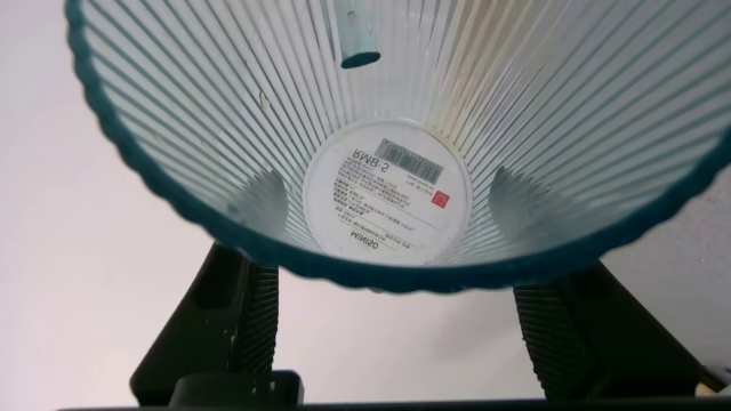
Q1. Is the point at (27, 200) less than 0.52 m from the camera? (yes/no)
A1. yes

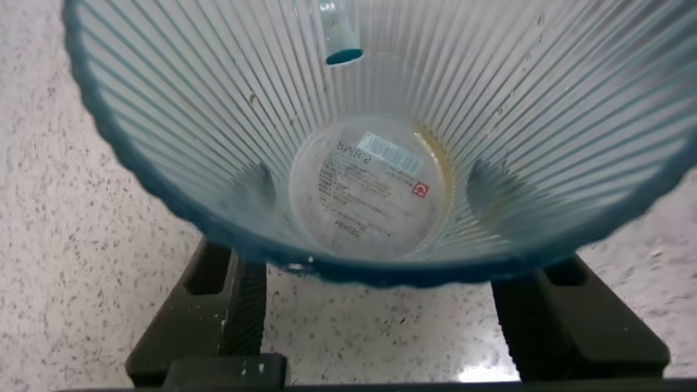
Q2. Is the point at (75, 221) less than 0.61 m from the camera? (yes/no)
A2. yes

